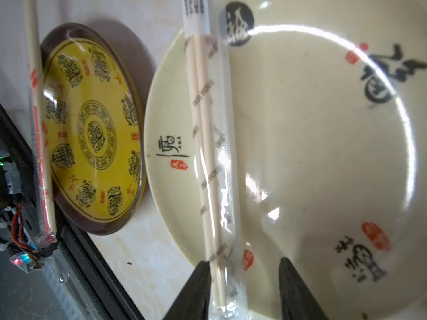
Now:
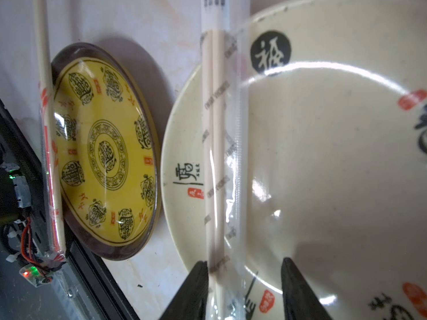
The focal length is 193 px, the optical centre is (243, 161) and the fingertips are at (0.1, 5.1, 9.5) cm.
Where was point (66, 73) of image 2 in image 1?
[55, 55]
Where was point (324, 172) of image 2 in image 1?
[290, 130]
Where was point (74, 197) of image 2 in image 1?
[64, 179]
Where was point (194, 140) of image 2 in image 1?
[175, 114]
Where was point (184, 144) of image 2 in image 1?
[166, 117]
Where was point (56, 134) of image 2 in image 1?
[46, 117]
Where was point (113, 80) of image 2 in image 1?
[101, 60]
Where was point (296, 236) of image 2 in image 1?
[271, 194]
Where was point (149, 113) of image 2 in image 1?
[135, 90]
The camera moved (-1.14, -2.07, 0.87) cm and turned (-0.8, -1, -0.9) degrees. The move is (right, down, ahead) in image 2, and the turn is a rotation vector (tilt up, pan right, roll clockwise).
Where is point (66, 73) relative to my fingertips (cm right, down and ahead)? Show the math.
In image 1: (55, 55)
Lens distortion: small, but non-square pixels can throw off triangulation
Depth ≈ 15.3 cm
Right of the camera ≈ -14.1 cm
Down from the camera ≈ -6.5 cm
From the fingertips = (right, down, depth) - fingertips = (-14.1, -6.5, 15.3) - (0.1, 5.1, 9.5) = (-14.2, -11.6, 5.8) cm
If I closed now, would that point be between the fingertips? no
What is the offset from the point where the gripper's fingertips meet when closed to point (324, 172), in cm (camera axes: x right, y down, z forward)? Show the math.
In image 1: (290, 130)
Lens distortion: small
Corrected for the turn = (290, 130) rotated by (0.8, 1, 0.9) degrees = (294, 128)
Disparity in y = 128 - 172 = -44 px
Pixels from centre = 128 - 161 = -33 px
Depth = (focal length · move down - pixels from centre · move ahead) / disparity = (193 · (-2.07) - (-33) · 0.87) / (-44) = (-399.51 - (-28.71)) / (-44) = -370.8 / (-44) = 8.4 cm
Right of the camera = (x - centre x) · depth / focal length = (324 - 243) · 8.4 / 193 = 3.5 cm
Down from the camera = (y - centre y) · depth / focal length = (172 - 161) · 8.4 / 193 = 0.5 cm
From the fingertips = (right, down, depth) - fingertips = (3.5, 0.5, 8.4) - (0.1, 5.1, 9.5) = (3.4, -4.6, -1.1) cm
If I closed now, would that point be between the fingertips? no
